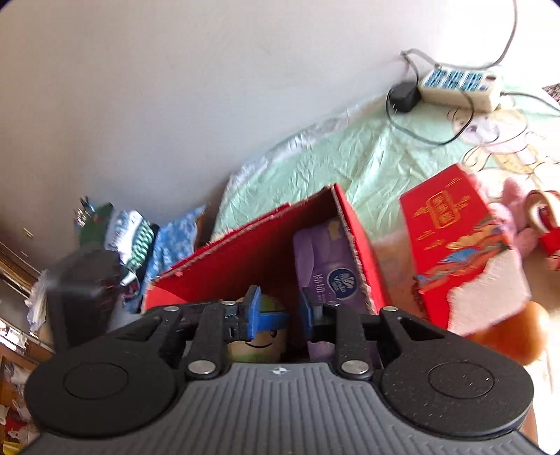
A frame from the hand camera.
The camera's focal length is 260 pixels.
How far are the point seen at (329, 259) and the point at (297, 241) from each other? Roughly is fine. 4 centimeters
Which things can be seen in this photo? There is an open red box with items inside, a red package with gold markings, a white power strip with a black plug, some pink and orange objects, and a black gripper.
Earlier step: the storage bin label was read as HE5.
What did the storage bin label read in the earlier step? It read HE5.
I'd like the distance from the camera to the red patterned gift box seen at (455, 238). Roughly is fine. 16 centimeters
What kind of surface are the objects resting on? They rest on a table with a pale green, patterned covering.
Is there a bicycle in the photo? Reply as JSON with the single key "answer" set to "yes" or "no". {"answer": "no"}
